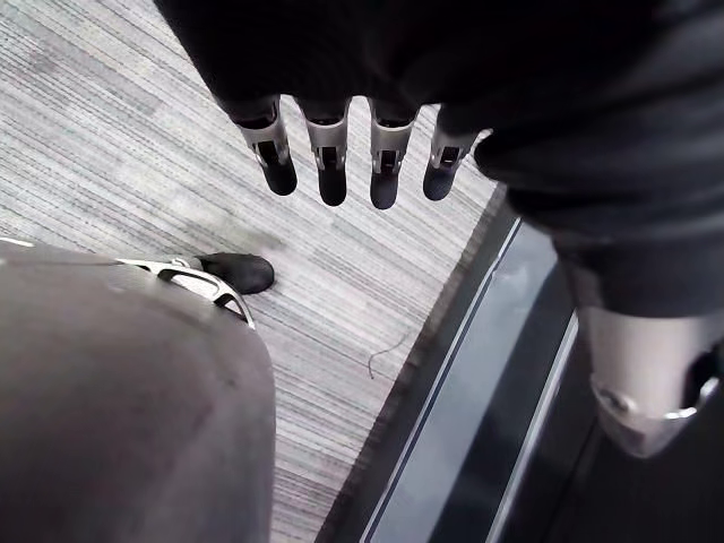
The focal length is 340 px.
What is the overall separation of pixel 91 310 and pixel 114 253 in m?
0.459

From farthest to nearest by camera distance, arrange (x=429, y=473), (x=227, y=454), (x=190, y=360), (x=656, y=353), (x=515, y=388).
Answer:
(x=515, y=388) > (x=429, y=473) > (x=190, y=360) > (x=227, y=454) > (x=656, y=353)

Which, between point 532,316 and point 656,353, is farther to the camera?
point 532,316

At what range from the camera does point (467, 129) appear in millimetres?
74

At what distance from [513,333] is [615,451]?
279 mm

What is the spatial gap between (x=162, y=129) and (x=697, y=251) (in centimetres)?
64.9

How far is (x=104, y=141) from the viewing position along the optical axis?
51.0 cm

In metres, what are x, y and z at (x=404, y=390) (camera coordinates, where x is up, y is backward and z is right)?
(-0.215, -0.672, 0.063)

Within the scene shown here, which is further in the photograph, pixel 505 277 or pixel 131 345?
pixel 505 277

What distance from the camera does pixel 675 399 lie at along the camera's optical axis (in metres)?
0.084

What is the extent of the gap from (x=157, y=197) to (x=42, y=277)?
432mm

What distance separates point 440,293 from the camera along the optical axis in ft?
2.283

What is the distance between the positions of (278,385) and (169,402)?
1.640 feet

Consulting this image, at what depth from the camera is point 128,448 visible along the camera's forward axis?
3.88 inches

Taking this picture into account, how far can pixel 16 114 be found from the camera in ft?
1.559

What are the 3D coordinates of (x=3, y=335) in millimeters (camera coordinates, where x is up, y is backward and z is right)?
(-18, -110, -120)

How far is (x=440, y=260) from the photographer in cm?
69.6

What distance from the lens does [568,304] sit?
2.044 ft

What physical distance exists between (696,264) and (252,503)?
0.151 m

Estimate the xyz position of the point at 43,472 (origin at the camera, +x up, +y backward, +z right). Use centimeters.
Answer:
(-4.5, -7.8, -7.6)

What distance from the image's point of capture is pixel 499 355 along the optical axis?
576mm

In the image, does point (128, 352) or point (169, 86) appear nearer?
point (128, 352)

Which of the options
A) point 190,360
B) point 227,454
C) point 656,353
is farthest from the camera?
point 190,360
